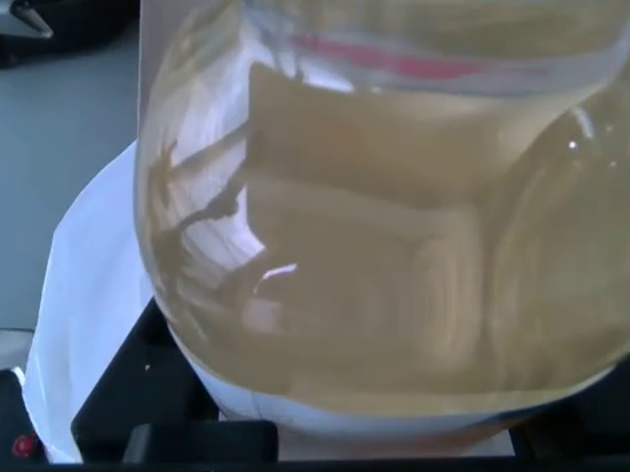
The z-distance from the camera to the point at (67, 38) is 1.37m.
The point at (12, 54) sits 1.32m from the camera.
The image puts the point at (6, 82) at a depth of 1.31m.
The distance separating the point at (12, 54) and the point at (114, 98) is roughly 0.38m.
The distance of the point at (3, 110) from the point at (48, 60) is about 0.23m.
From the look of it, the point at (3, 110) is 1.25m from the camera.
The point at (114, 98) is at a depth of 1.28m.
